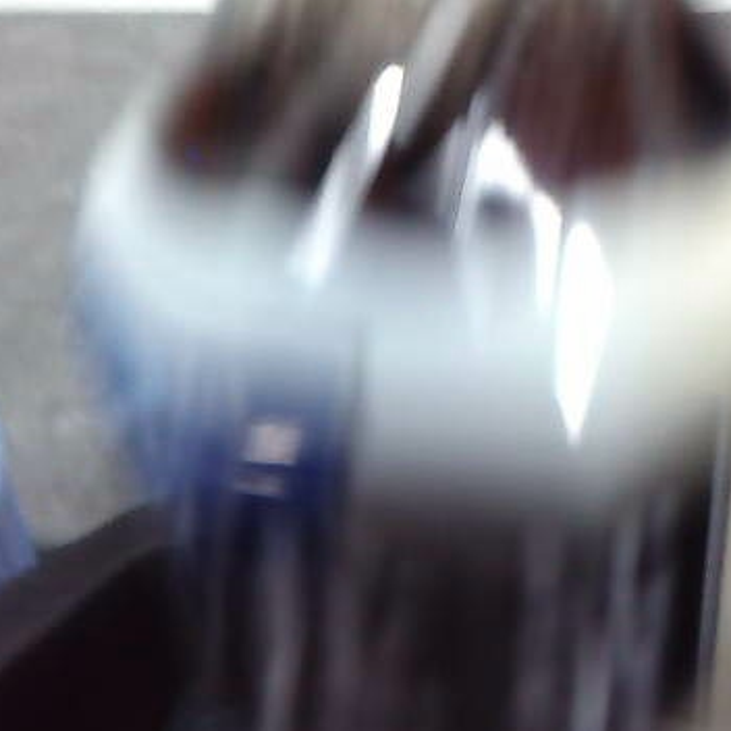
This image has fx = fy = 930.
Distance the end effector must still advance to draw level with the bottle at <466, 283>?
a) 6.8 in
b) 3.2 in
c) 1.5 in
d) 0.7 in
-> c) 1.5 in
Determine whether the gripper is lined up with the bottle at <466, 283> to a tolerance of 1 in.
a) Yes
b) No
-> a) Yes
